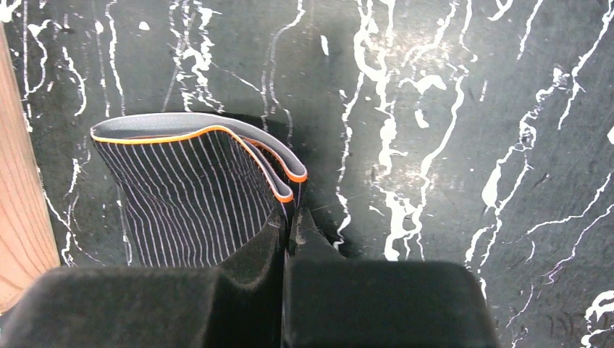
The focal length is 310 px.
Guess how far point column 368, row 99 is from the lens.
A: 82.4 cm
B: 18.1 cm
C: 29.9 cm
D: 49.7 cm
B
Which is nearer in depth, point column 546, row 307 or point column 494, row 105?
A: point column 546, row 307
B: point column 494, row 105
B
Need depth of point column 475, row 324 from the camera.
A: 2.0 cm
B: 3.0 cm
B
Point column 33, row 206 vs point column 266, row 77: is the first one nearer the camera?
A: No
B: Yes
A
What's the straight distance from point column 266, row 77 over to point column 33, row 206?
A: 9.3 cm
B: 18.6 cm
B
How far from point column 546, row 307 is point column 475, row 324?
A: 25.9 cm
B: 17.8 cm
A
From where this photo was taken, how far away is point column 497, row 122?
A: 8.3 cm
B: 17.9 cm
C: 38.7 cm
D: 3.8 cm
B
